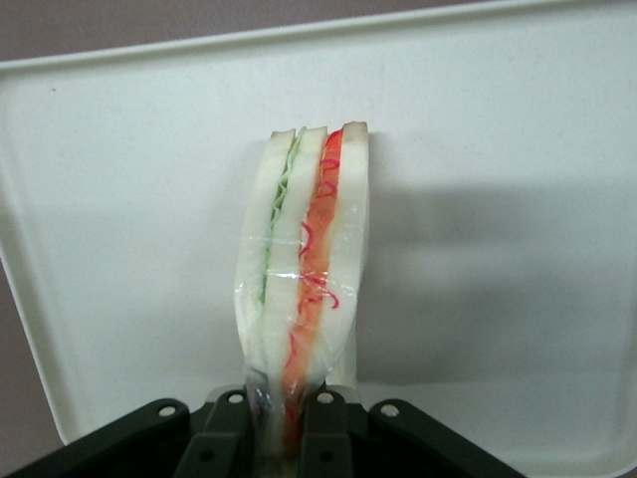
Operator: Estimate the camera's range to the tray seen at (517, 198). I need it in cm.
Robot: About 20.1 centimeters.
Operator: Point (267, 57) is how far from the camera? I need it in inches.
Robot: About 7.6 inches.
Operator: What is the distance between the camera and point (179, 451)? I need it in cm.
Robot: About 10.6 centimeters.
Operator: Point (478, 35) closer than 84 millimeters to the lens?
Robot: No.
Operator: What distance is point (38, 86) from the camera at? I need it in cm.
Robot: About 21.0 centimeters.
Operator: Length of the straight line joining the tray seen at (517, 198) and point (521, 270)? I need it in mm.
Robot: About 40 millimeters.
